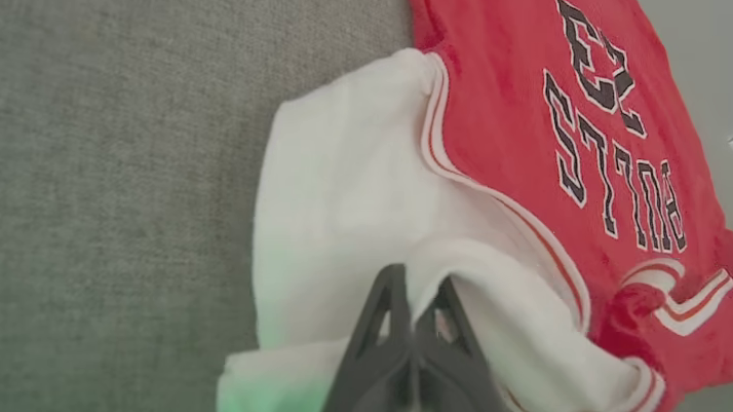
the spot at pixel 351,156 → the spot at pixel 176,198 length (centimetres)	4.4
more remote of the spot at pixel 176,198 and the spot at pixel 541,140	spot at pixel 541,140
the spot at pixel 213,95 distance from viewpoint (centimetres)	13.7
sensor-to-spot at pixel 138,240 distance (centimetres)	11.8
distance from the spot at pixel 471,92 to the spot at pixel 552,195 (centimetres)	5.5
